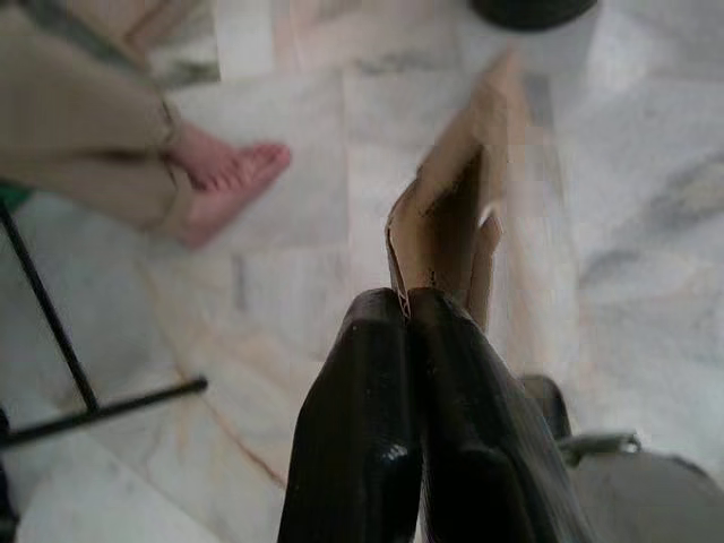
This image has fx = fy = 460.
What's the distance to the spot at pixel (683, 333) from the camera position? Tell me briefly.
The camera is 24.1 inches from the spot at pixel (683, 333).

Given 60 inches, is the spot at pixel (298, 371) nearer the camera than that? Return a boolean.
true

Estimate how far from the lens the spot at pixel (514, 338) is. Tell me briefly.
That's 25.9 inches.

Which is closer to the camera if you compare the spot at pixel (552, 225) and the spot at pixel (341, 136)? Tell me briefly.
The spot at pixel (552, 225) sits closer.

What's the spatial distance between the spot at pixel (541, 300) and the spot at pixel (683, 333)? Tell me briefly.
Estimated: 7.3 inches.

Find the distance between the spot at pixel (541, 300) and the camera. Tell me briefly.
25.9 inches, roughly.

